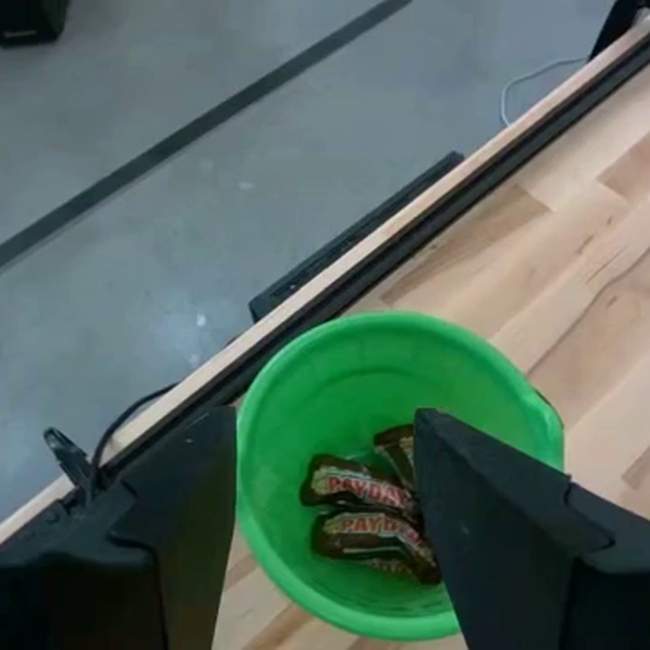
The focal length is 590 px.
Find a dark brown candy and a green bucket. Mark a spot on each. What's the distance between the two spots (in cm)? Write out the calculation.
Dark brown candy: at (367, 535), depth: about 37.2 cm
Green bucket: at (380, 363), depth: about 36.2 cm
Difference in the image plane: about 11.0 cm
Depth difference = 37.2 - 36.2 = 1.0 cm
Distance = sqrt(difference in the image plane^2 + depth difference^2) = sqrt(11.0^2 + 1.0^2) = 11.0 cm
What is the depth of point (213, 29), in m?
2.03
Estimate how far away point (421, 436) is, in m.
0.10
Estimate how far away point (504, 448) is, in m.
0.09
